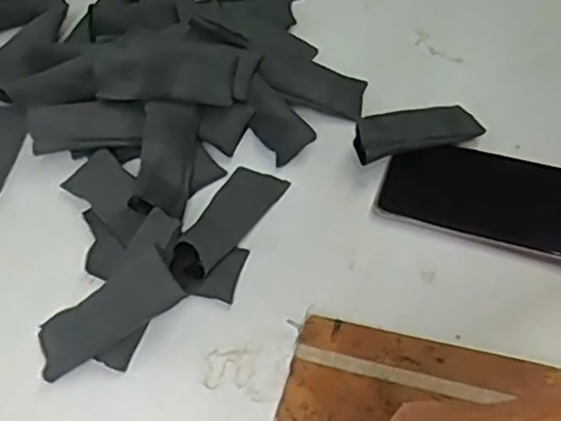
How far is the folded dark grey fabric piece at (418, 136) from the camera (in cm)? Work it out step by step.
Endpoints: (353, 143), (474, 117)
True span: about 9.3 cm
Apparent span = sqrt((474 - 353)^2 + (143 - 117)^2) = 124 px
Focal length: about 680 px
Depth = focal length * true span / apparent span = 680 * 9.3 / 124 = 51.0 cm
